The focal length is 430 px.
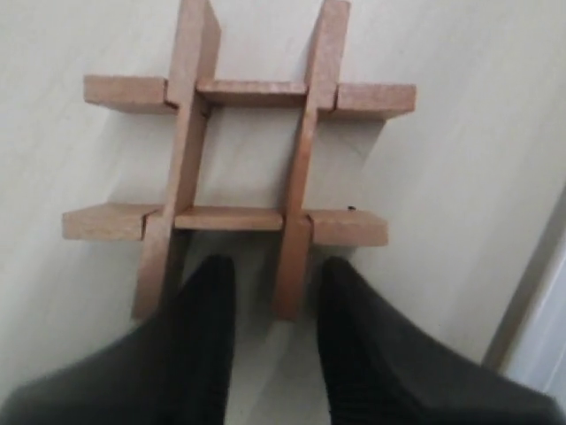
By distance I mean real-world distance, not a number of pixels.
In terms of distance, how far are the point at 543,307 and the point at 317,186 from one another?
7.1 centimetres

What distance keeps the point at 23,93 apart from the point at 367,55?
0.10 m

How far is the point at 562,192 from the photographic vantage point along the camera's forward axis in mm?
125

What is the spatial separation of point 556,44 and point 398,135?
51 millimetres

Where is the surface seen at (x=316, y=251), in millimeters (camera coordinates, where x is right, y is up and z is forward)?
(10, -17, 127)

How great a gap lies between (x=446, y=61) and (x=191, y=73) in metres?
0.07

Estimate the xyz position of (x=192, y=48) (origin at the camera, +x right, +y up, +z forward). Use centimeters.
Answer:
(-2.0, 3.3, 10.0)

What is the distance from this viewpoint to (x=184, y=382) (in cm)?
6.1

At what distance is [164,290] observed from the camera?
104 millimetres

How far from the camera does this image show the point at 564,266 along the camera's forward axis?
4.83 inches

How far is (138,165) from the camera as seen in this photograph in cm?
12.6

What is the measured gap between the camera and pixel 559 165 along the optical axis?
126mm

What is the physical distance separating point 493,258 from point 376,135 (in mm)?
49

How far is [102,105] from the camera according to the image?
10.7 cm

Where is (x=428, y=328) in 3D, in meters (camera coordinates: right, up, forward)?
(0.043, -0.039, 0.128)

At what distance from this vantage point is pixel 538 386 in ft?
0.42

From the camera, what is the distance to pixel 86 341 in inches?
5.06

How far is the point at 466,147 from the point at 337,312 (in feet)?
0.21
